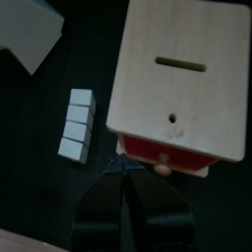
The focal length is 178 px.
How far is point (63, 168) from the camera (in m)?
0.319
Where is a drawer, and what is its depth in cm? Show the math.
Location: (182, 79)
Endpoints: (114, 81), (246, 92)
Apparent size = sqrt((246 - 114)**2 + (92 - 81)**2) = 132 px
Real size ~ 14.9 cm
Depth = focal length * real size / apparent size = 178 * 14.9 / 132 = 20.1 cm
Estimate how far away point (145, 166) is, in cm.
30.1
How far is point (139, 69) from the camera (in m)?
0.216
